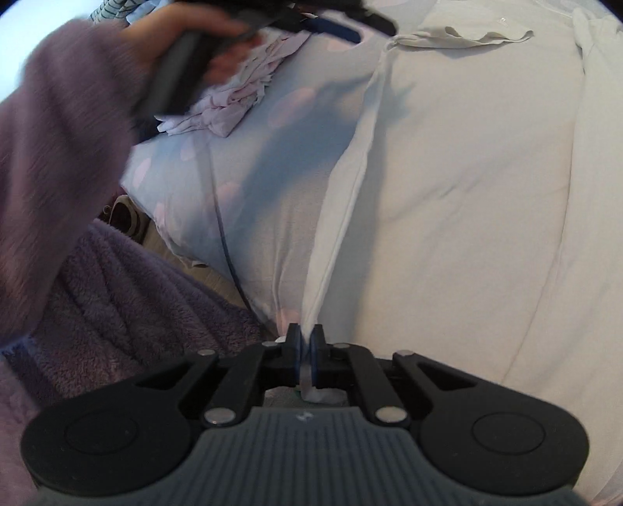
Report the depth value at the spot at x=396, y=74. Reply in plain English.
The range from the camera to the spot at x=396, y=74 is 0.261 metres.
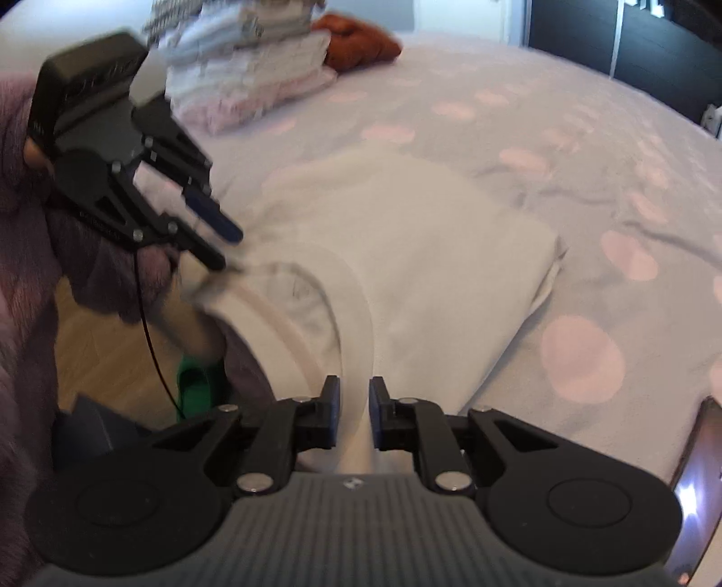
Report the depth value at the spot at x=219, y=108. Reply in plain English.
The range from the camera to the spot at x=219, y=108 is 0.474 metres.
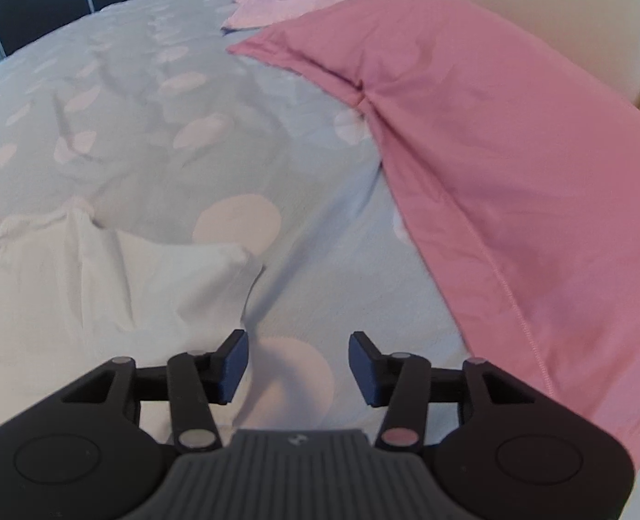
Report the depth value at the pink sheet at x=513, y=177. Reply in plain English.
The range from the camera to the pink sheet at x=513, y=177 is 0.235 metres.
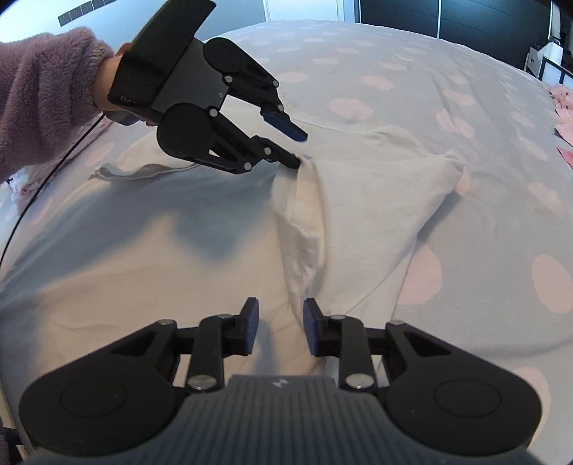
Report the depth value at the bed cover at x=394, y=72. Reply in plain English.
The range from the camera to the bed cover at x=394, y=72 is 0.484 metres.
